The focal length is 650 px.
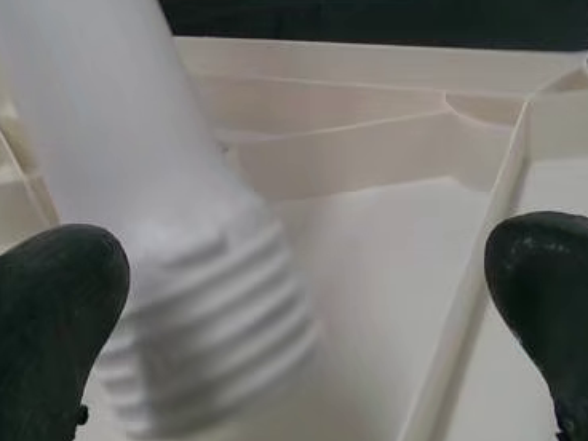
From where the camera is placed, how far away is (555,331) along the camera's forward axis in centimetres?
8.5

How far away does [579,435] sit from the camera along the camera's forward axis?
7.9 centimetres

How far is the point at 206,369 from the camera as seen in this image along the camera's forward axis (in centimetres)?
11.3

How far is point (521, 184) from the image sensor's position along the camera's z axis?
0.729 ft

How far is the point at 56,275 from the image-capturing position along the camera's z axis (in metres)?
0.079

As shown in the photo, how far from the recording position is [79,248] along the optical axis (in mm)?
88

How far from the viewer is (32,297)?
7.3 cm

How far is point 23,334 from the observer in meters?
0.068

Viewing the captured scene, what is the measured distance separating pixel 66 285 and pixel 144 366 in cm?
3.8

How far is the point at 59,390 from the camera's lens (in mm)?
74

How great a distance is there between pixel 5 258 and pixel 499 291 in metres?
0.070

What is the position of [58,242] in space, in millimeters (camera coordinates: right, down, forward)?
(-33, 3, 89)

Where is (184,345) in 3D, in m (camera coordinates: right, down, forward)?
(-0.019, 0.022, 0.112)

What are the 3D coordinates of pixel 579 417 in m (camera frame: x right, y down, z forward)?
(0.033, 0.023, 0.079)
